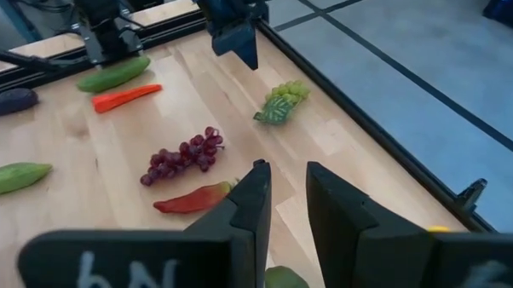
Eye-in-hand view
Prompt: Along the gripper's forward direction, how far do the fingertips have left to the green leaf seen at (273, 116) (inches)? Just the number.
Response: 16.3

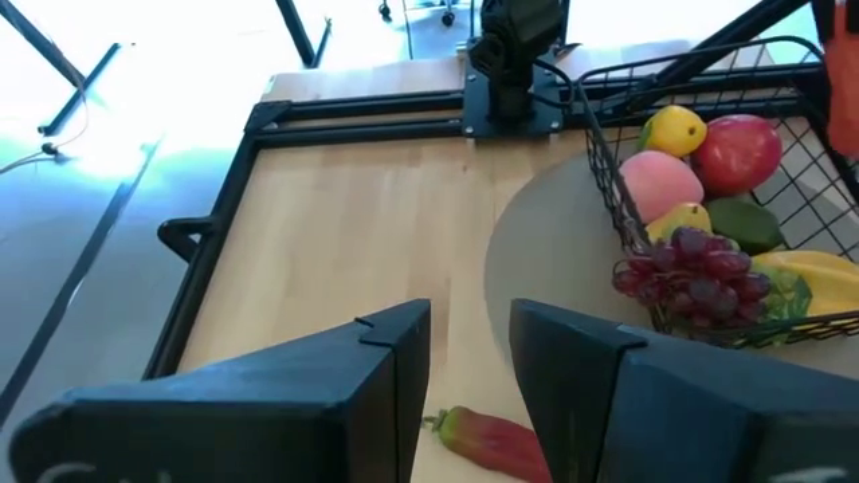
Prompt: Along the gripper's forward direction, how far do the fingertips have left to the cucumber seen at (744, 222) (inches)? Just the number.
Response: 11.6

